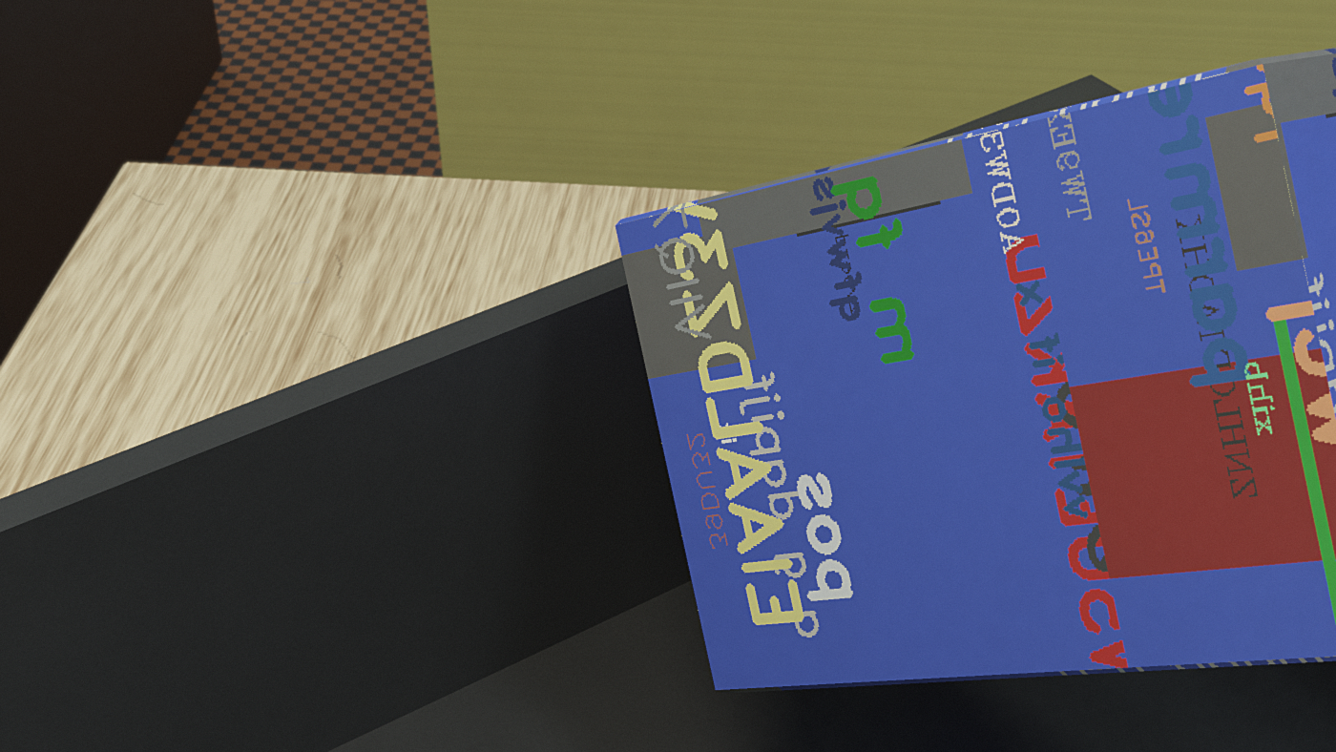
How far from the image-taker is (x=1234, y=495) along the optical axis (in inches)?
11.55

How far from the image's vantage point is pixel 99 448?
0.472 meters

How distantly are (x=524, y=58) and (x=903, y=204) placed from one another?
2.073 feet

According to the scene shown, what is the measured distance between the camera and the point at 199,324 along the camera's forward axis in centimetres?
50.7

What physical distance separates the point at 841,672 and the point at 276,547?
0.094m

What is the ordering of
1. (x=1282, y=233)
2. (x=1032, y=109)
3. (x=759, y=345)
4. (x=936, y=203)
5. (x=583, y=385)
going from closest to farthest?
(x=1282, y=233), (x=936, y=203), (x=759, y=345), (x=583, y=385), (x=1032, y=109)

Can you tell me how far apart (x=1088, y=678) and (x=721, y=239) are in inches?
4.69

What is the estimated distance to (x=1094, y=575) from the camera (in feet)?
1.015

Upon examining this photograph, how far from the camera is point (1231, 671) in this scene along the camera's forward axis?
0.408m

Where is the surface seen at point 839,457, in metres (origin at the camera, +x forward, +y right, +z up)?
(0.335, 0.025, -0.012)

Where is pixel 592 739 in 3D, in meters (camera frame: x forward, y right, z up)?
(0.398, -0.013, -0.063)

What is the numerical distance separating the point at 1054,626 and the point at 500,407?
108 mm

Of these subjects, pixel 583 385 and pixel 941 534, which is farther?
pixel 583 385

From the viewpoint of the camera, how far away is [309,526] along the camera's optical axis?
1.209 ft

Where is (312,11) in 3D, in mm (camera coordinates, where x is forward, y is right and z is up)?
(2593, -403, 413)

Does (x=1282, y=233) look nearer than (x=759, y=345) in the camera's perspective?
Yes

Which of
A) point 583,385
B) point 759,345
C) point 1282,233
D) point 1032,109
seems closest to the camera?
point 1282,233

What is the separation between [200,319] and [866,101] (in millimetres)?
468

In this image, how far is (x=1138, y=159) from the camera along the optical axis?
29.4 cm

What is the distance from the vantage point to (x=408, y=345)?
1.213 feet

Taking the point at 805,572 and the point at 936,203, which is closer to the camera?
the point at 936,203

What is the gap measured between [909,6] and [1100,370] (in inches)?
24.22

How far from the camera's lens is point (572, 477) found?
39.8 cm
